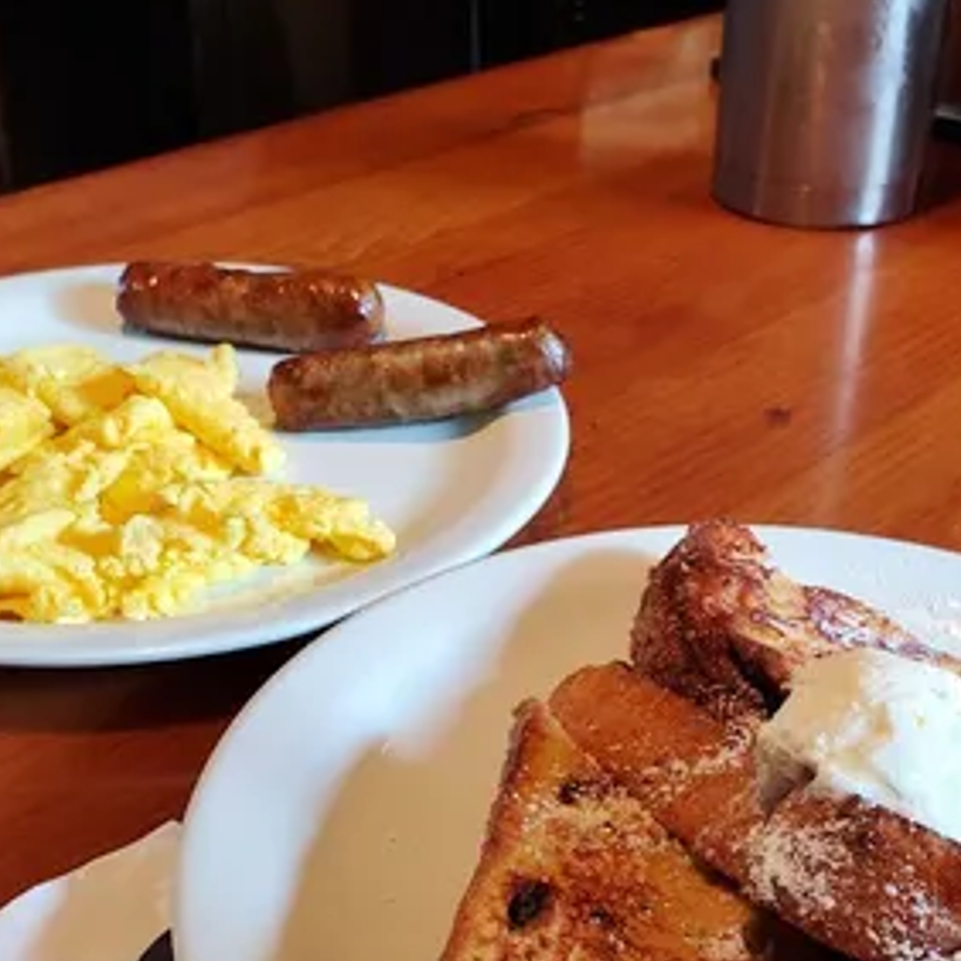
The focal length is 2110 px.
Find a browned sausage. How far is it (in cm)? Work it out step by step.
Position in the image: (417, 379)
Opposite edges: (270, 403), (570, 356)
Size in the image = sqrt((570 - 270)^2 + (403 - 356)^2) = 304 px
Physical size: about 7.4 cm
Depth = focal length * physical size / size in the image = 2110 * 7.4 / 304 = 51.4 cm
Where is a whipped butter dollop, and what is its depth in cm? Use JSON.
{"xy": [884, 741], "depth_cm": 35.0}
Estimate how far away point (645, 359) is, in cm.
59.4
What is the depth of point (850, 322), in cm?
62.7
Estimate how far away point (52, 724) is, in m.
0.428
